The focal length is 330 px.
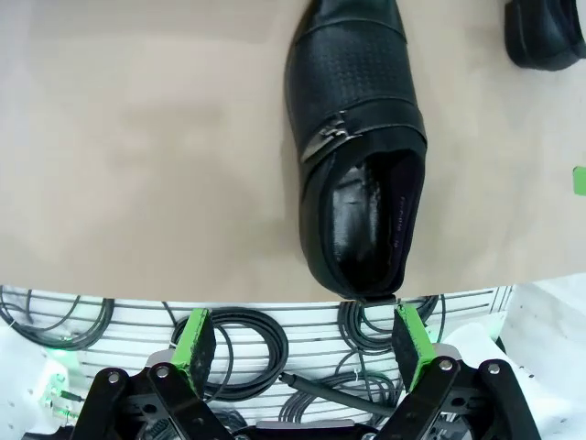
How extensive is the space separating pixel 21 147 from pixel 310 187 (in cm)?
25.3

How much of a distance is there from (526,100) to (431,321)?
40.4 centimetres

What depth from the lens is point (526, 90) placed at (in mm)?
303

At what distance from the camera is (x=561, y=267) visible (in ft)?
1.334

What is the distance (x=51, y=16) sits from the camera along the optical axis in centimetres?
18.8

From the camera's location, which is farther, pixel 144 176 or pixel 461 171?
pixel 461 171

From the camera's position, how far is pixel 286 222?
0.285 metres

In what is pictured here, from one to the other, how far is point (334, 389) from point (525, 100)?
1.770 feet

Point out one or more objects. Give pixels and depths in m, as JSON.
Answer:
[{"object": "black shoe", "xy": [357, 148], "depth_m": 0.191}]

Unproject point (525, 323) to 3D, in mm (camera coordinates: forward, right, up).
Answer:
(1427, 1266, -548)

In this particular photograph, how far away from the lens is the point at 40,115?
0.212m

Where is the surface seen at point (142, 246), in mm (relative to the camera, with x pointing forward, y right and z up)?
(264, -128, -20)

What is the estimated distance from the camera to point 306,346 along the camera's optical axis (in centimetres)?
50.7

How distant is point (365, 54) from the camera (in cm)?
21.0

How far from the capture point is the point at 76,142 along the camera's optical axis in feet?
0.745

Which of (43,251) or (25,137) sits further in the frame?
(43,251)

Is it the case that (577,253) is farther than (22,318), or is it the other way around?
(577,253)

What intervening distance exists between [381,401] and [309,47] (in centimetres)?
62.2
